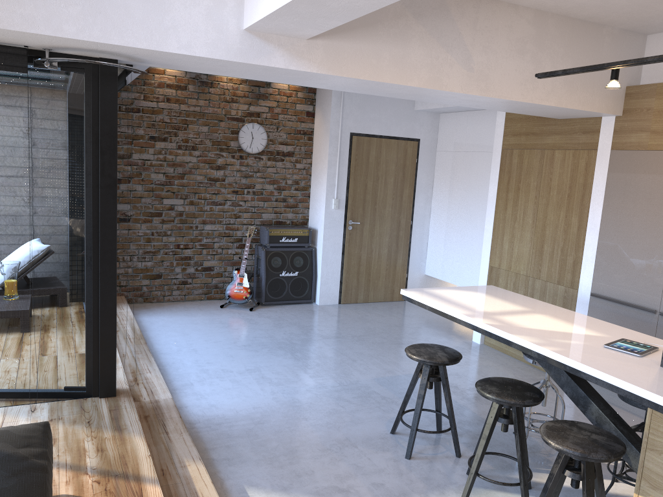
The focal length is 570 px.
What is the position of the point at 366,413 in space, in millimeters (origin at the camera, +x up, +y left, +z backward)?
(-1115, -252, -4106)

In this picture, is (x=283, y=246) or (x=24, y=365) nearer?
(x=24, y=365)

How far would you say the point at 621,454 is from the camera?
2412 millimetres

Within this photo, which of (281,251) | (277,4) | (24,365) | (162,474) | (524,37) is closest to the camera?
(277,4)

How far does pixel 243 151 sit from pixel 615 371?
5.18m

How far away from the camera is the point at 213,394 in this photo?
425 cm

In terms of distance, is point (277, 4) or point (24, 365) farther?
point (24, 365)

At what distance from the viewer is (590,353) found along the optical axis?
282 cm

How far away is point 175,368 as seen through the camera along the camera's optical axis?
4.72 meters

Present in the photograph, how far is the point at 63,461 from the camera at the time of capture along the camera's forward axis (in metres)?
2.84

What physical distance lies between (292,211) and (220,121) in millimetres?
1410

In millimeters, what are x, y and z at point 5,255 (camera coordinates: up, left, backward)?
(8, 1938, -3412)

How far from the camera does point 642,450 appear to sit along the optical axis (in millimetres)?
2391

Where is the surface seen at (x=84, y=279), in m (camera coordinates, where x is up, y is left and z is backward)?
(-0.14, 1.51, -3.50)

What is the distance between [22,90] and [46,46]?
41 cm

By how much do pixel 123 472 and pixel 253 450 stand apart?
88cm

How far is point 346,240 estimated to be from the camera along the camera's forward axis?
7123 millimetres

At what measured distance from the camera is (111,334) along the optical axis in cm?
355

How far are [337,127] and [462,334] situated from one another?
281cm

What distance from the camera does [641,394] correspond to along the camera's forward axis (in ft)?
7.81

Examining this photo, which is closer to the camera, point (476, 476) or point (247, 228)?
point (476, 476)

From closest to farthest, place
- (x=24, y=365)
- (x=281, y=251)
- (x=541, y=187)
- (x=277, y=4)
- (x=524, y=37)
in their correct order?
1. (x=277, y=4)
2. (x=24, y=365)
3. (x=524, y=37)
4. (x=541, y=187)
5. (x=281, y=251)

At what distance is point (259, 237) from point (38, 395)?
148 inches
